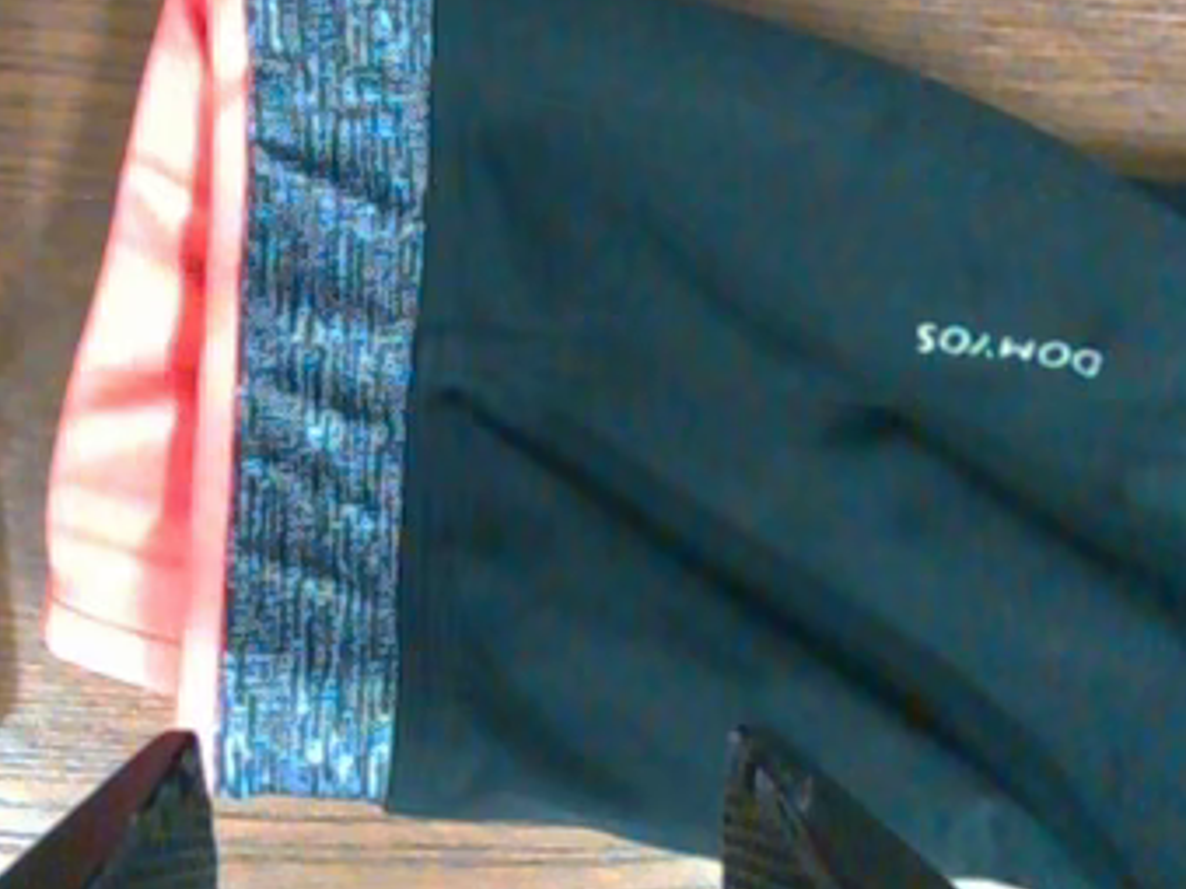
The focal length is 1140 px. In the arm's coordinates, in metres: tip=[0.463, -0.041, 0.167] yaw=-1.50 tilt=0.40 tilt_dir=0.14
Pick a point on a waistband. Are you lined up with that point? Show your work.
Waistband: at (334, 313)
Going straight down, the gripper lands at: (493, 498)
Offset right in the picture ≈ -0.034 m
Offset up in the picture ≈ 0.042 m
Picture right, in the arm's axes = (cos(yaw), sin(yaw)) = (cos(-1.50), sin(-1.50)) = (0.071, -0.997)
Picture up, in the arm's axes = (-sin(yaw), cos(yaw)) = (0.997, 0.071)
Move = offset right × picture right + offset up × picture up = -0.034 × (0.071, -0.997) + 0.042 × (0.997, 0.071) = (0.039, 0.037) m
New position = tip + move = (0.463, -0.041) + (0.039, 0.037) = (0.502, -0.004) m
Distance to move = √(0.039² + 0.037²) = 0.054 m
Lined up (within 0.02 m)? 0.054 ≥ 0.02, so no
